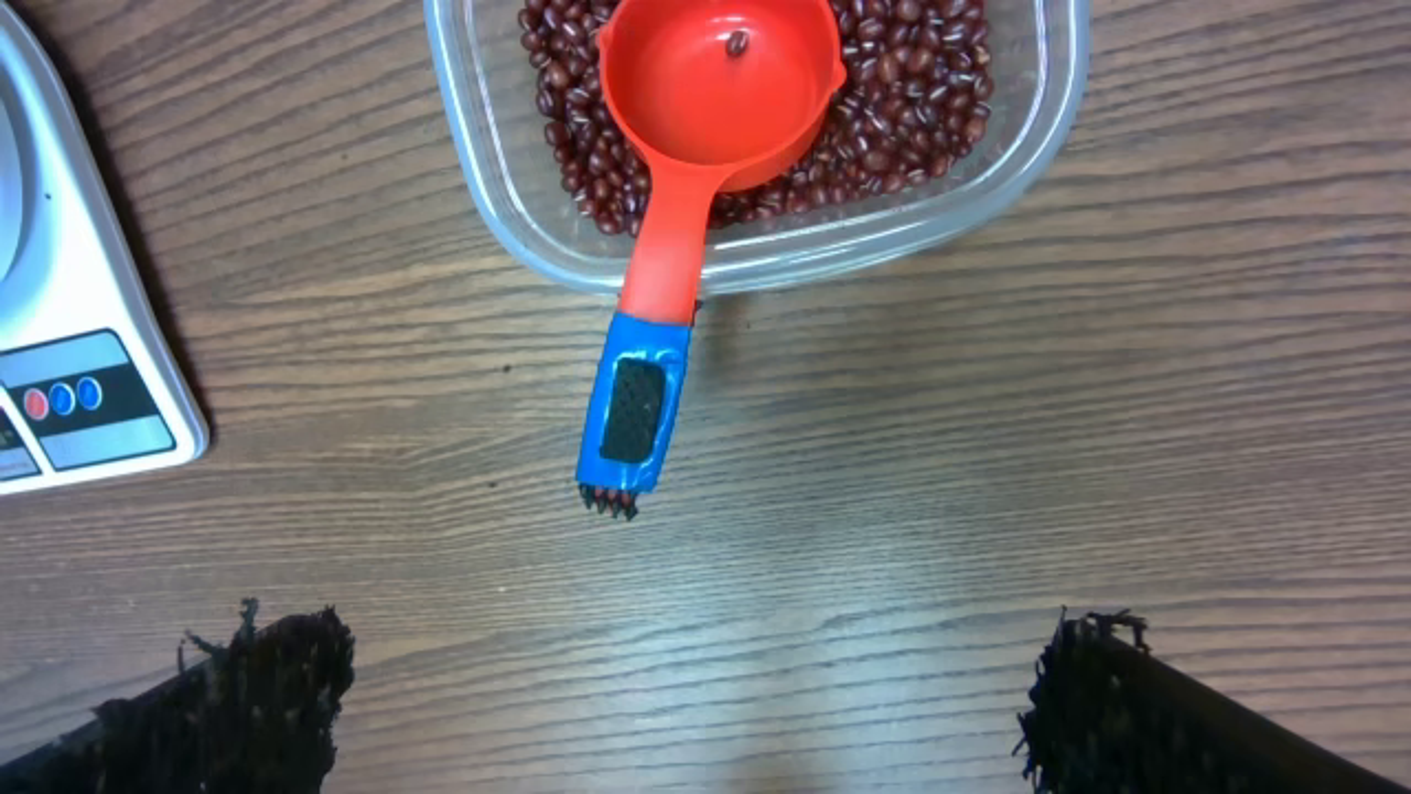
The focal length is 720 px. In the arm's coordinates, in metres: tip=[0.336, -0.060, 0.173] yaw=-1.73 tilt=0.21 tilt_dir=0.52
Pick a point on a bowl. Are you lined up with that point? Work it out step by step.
Bowl: at (781, 252)
Where the gripper would land: (767, 360)
Error right in the picture ≈ 0.006 m
Error up in the picture ≈ 0.045 m
Picture right, in the arm's axes = (cos(yaw), sin(yaw)) = (cos(-1.73), sin(-1.73)) = (-0.159, -0.987)
Picture up, in the arm's axes = (-sin(yaw), cos(yaw)) = (0.987, -0.159)
Move = error right · picture right + error up · picture up = 0.006 · (-0.159, -0.987) + 0.045 · (0.987, -0.159) = (0.043, -0.013) m
Goal = tip + move = (0.336, -0.060) + (0.043, -0.013) = (0.379, -0.073) m
Distance to move = √(0.043² + (-0.013)²) = 0.045 m
Lined up (within 0.02 m)? 0.045 ≥ 0.02, so no
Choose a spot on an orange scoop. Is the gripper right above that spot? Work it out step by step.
Orange scoop: at (722, 73)
Where the gripper would land: (767, 360)
Error right in the picture ≈ -0.013 m
Error up in the picture ≈ 0.093 m
Picture right, in the arm's axes = (cos(yaw), sin(yaw)) = (cos(-1.73), sin(-1.73)) = (-0.159, -0.987)
Picture up, in the arm's axes = (-sin(yaw), cos(yaw)) = (0.987, -0.159)
Move = error right · picture right + error up · picture up = -0.013 · (-0.159, -0.987) + 0.093 · (0.987, -0.159) = (0.094, -0.002) m
Goal = tip + move = (0.336, -0.060) + (0.094, -0.002) = (0.430, -0.062) m
Distance to move = √(0.094² + (-0.002)²) = 0.094 m
Lined up (within 0.02 m)? 0.094 ≥ 0.02, so no
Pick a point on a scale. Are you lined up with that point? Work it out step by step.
Scale: at (100, 417)
Where the gripper would land: (767, 360)
Error right in the picture ≈ -0.280 m
Error up in the picture ≈ -0.033 m
Picture right, in the arm's axes = (cos(yaw), sin(yaw)) = (cos(-1.73), sin(-1.73)) = (-0.159, -0.987)
Picture up, in the arm's axes = (-sin(yaw), cos(yaw)) = (0.987, -0.159)
Move = error right · picture right + error up · picture up = -0.280 · (-0.159, -0.987) + (-0.033) · (0.987, -0.159) = (0.012, 0.282) m
Goal = tip + move = (0.336, -0.060) + (0.012, 0.282) = (0.348, 0.222) m
Distance to move = √(0.012² + 0.282²) = 0.282 m
Lined up (within 0.02 m)? 0.282 ≥ 0.02, so no
